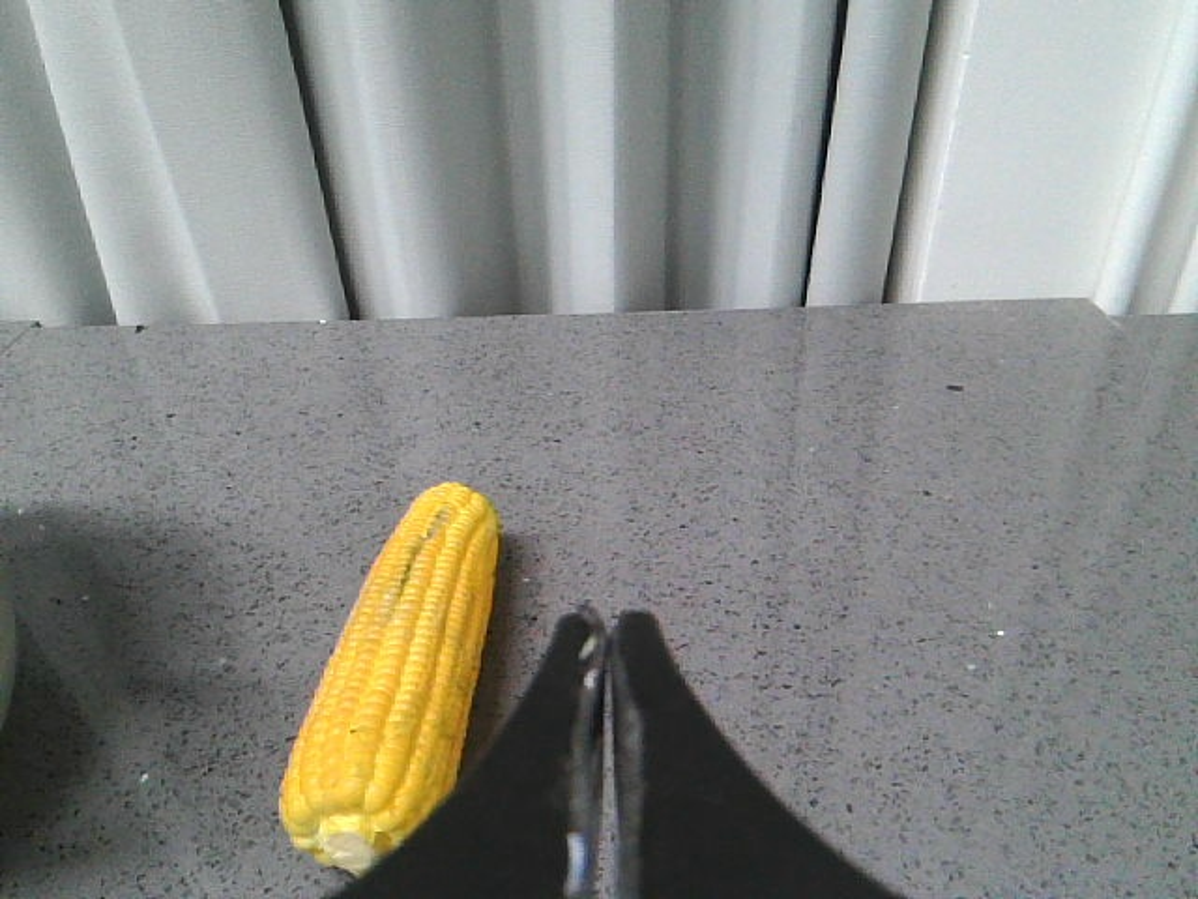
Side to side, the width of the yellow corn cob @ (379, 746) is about 46 millimeters.
